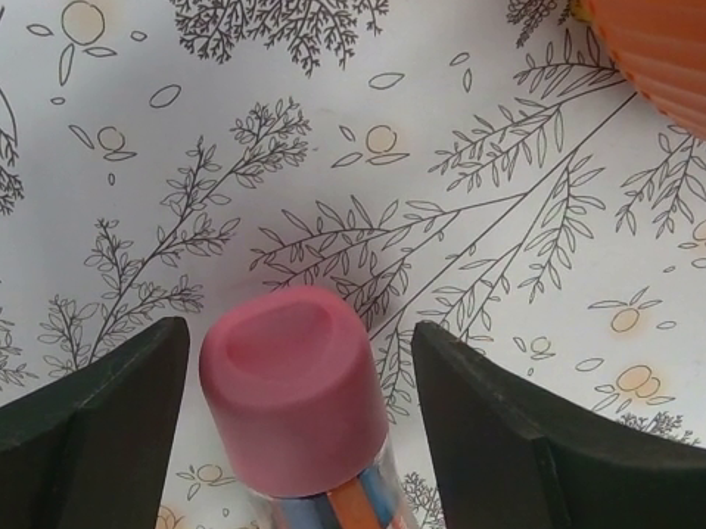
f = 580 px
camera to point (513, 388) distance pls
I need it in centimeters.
10.0 cm

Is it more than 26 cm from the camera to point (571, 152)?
no

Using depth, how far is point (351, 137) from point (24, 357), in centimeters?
10.8 cm

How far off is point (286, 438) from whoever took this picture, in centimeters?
12.8 cm

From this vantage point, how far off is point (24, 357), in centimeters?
15.3 cm

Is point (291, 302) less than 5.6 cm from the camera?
no

